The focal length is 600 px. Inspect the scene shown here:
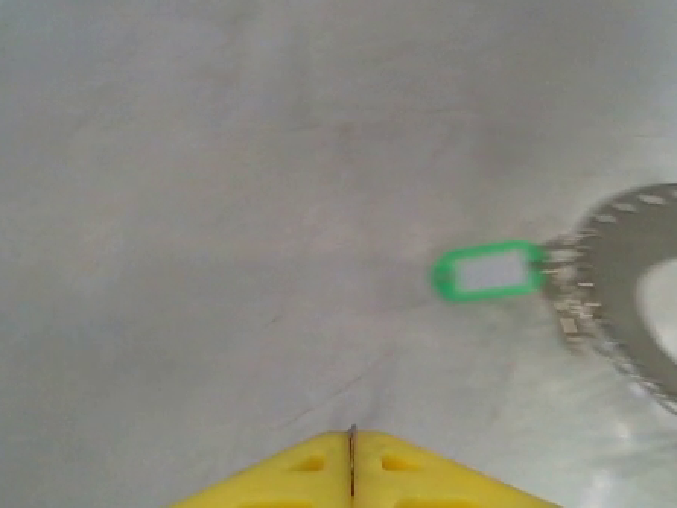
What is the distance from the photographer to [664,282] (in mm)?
271

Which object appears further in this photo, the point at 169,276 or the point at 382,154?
the point at 382,154

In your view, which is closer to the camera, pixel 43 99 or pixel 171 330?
pixel 171 330

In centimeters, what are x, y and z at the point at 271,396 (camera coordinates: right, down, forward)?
(-2.7, 5.8, 24.5)

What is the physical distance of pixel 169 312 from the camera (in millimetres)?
253

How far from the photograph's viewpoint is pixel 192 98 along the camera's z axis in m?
0.284

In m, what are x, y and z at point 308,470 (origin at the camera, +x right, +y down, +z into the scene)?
(-0.004, 0.029, 0.079)

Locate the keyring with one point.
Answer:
[604, 311]

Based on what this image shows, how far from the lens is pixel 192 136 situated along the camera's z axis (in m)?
0.278

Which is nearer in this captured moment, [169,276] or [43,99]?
[169,276]

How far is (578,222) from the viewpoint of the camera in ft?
0.909

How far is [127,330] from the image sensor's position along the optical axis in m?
0.250

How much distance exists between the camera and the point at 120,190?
268 mm

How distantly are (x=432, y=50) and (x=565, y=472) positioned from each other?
206mm

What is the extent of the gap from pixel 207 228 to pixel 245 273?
27mm

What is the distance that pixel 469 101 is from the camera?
0.963 feet

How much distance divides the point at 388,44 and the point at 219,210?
12.1 cm

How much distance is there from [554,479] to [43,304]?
0.731 ft
